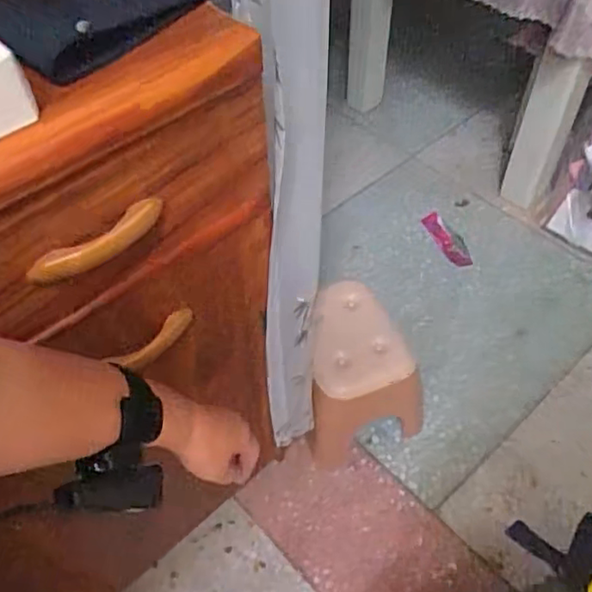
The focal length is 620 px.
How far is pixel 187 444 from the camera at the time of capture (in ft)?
1.57

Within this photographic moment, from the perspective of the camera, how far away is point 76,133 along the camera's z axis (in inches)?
18.96

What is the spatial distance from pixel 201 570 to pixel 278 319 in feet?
1.78

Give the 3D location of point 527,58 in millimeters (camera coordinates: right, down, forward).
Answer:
(666, -686, 1781)

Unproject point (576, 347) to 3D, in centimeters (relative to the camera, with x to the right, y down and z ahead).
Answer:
(67.2, 12.3, 148.3)

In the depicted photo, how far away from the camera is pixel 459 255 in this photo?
5.518 ft

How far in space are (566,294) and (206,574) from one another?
111.3cm

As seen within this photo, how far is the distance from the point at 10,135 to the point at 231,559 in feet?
3.11

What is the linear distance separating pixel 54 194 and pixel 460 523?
1020mm

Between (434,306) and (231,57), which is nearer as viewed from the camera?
(231,57)

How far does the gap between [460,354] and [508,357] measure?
0.12 metres

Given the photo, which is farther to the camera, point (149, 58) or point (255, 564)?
point (255, 564)

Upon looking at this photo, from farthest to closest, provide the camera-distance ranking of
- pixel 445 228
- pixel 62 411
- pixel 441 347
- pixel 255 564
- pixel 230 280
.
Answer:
pixel 445 228 → pixel 441 347 → pixel 255 564 → pixel 230 280 → pixel 62 411

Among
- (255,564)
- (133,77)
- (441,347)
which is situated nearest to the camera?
(133,77)

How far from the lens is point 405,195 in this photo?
1796 millimetres

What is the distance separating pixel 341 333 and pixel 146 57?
79.1 centimetres

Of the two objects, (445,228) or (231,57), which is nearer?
(231,57)

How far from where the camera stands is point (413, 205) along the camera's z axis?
1762 mm

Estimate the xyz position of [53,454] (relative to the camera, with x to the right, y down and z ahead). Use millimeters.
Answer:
(-152, 100, 389)

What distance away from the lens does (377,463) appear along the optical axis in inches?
50.96

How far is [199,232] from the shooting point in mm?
651

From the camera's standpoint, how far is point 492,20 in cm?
165.5

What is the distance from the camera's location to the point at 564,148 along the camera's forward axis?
5.562 ft
